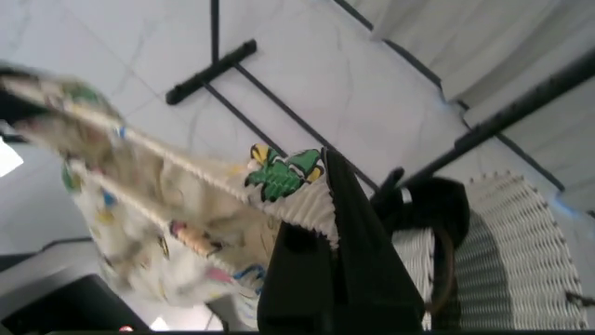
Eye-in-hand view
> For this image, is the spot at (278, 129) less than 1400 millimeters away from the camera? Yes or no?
yes
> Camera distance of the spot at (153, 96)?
991 millimeters
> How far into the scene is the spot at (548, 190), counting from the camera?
1247 millimeters
